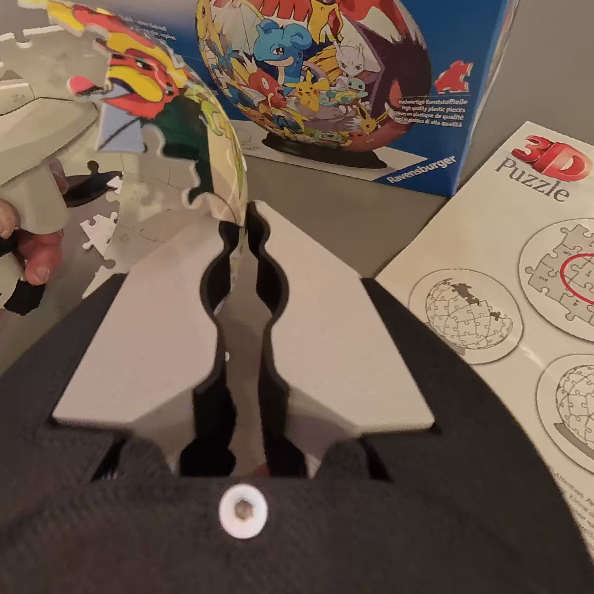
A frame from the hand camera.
Give me the depth of the spot at pixel (394, 12). Reply in plain English. -> From the viewpoint of this photo, the spot at pixel (394, 12) is 13.8 cm away.
Which is the closer of the two, the spot at pixel (141, 144) or the instruction leaflet at pixel (535, 330)? Reply in plain English. -> Of the spot at pixel (141, 144) and the instruction leaflet at pixel (535, 330), the lower depth value goes to the spot at pixel (141, 144).
Which of the spot at pixel (261, 393) and the spot at pixel (492, 276) is at the greater distance from the camera? Reply in plain English. -> Of the spot at pixel (261, 393) and the spot at pixel (492, 276), the camera is farther from the spot at pixel (492, 276).
Can you tell me whether the spot at pixel (408, 505) or the spot at pixel (498, 389) is closer to the camera? Reply in plain English. -> From the camera's viewpoint, the closer of the spot at pixel (408, 505) and the spot at pixel (498, 389) is the spot at pixel (408, 505).
Can you tell how far the spot at pixel (588, 388) is from the camera? Reply in plain English. -> Measured from the camera, the spot at pixel (588, 388) is 19.4 cm away.
